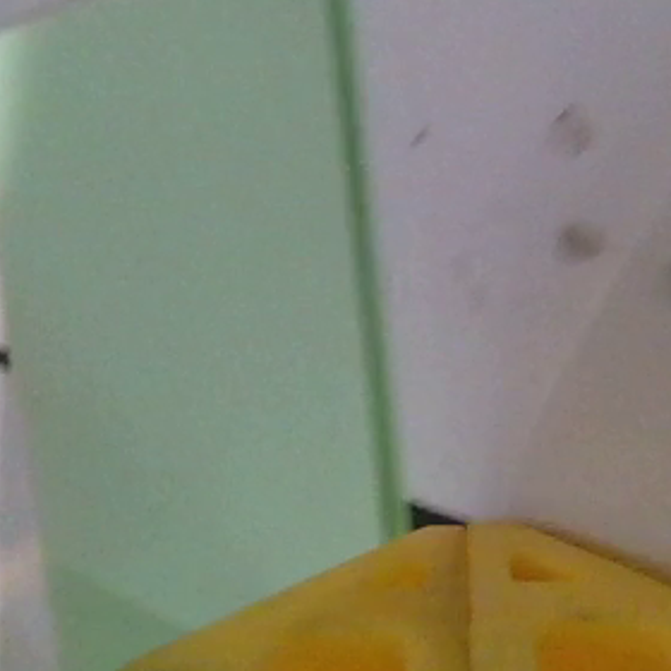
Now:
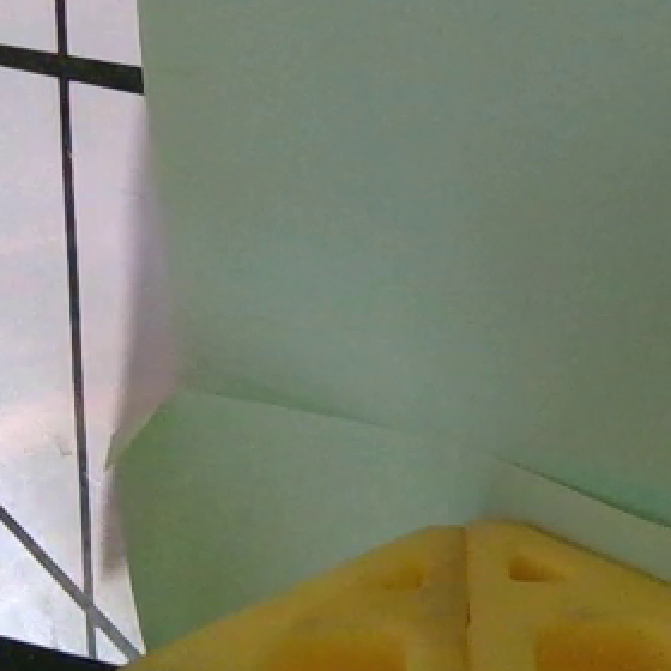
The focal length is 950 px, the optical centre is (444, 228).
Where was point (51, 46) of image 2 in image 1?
out of view
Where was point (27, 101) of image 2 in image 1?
out of view
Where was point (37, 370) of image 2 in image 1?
out of view
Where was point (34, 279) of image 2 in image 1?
out of view
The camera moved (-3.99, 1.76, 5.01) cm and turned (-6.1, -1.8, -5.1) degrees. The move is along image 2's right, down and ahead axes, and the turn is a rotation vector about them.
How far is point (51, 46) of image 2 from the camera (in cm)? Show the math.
In image 1: out of view, so can't triangulate
Depth ≈ 15.5 cm
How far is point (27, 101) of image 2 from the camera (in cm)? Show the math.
In image 1: out of view, so can't triangulate
Depth ≈ 16.6 cm
